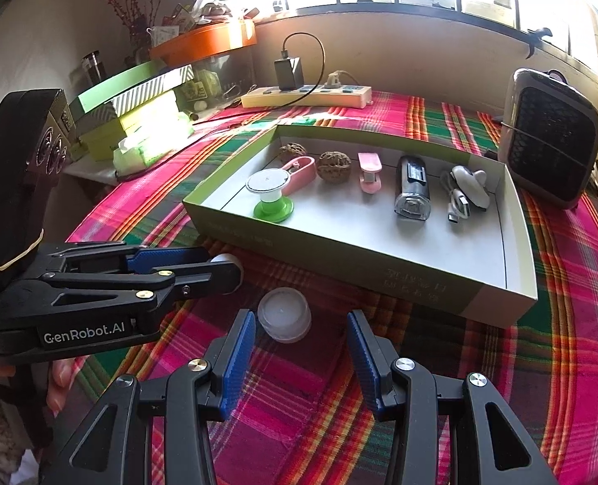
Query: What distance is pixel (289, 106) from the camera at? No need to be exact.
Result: I'd estimate 428 millimeters.
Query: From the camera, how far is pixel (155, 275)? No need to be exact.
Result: About 102 millimeters from the camera.
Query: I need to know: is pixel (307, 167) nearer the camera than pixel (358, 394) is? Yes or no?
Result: No
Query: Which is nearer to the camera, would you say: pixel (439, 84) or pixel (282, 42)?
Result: That would be pixel (439, 84).
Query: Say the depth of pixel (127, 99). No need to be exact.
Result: Depth: 317 millimeters.
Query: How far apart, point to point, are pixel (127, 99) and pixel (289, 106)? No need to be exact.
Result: 302 millimeters
